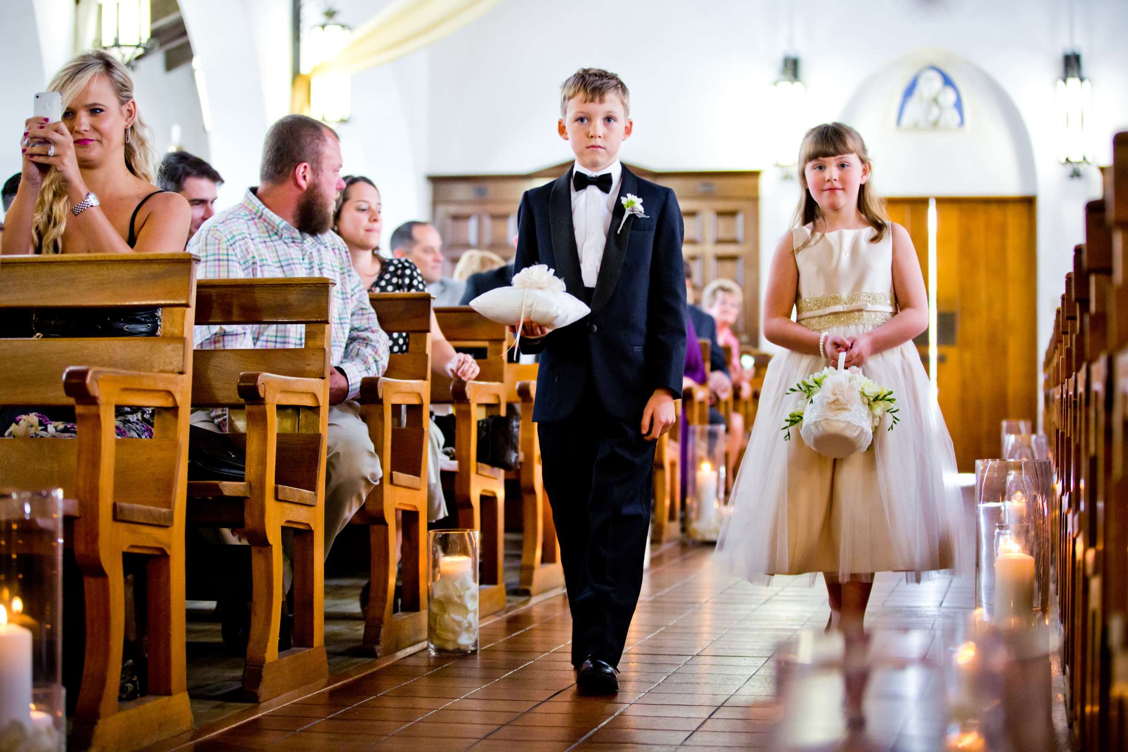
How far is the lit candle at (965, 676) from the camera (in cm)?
312.3
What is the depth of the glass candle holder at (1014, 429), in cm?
715.6
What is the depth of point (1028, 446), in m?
6.395
